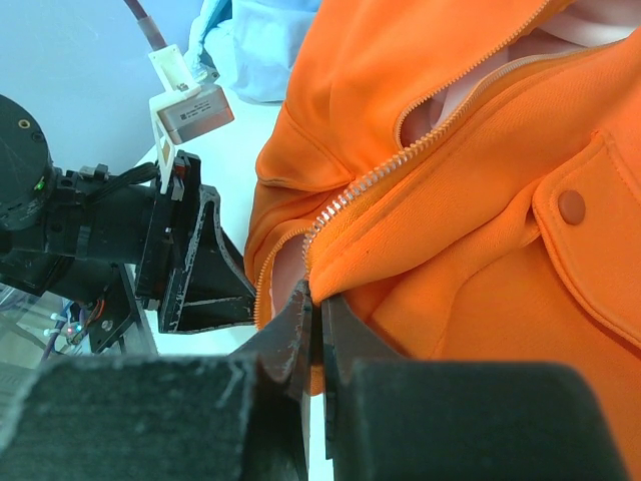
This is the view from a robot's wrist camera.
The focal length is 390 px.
Seen from the camera, point x=242, y=245 lies at a depth of 40.8 cm.
Depth-wise, point x=504, y=148 exceeds point x=302, y=290 by 2.5 cm.
Looking at point x=18, y=116 and point x=22, y=239, the one further back is point x=22, y=239.
